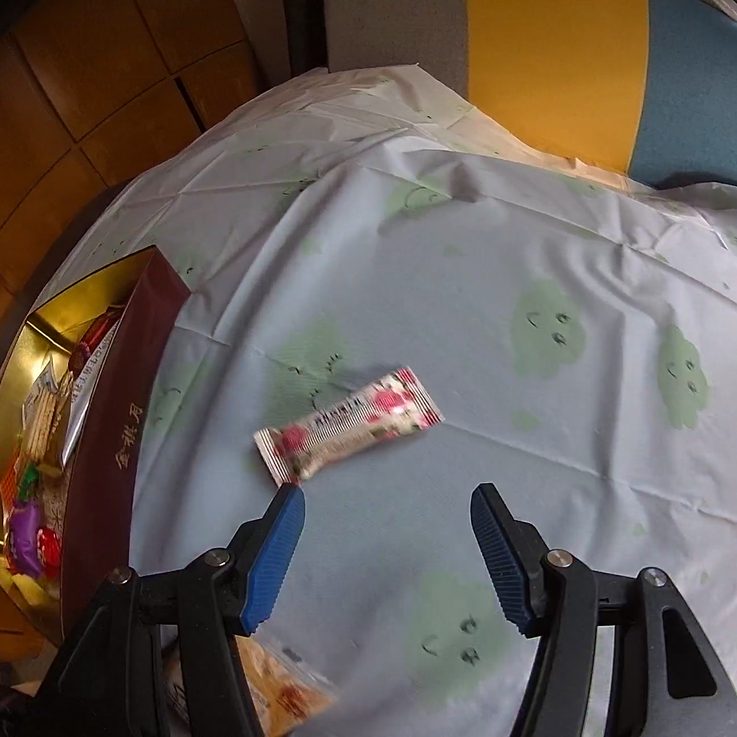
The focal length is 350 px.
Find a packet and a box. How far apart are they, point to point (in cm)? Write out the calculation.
Packet: at (395, 405), depth ≈ 15.4 cm
Box: at (140, 280), depth ≈ 17.4 cm
Offset in the image plane ≈ 18.0 cm
Depth offset = 17.4 − 15.4 = 2.0 cm
Straight-line distance = √(offset in the image plane² + depth offset²) = √(18.0² + 2.0²) = 18.1 cm
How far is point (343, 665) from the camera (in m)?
0.120
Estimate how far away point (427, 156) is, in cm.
25.2
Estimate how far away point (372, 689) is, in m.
0.113
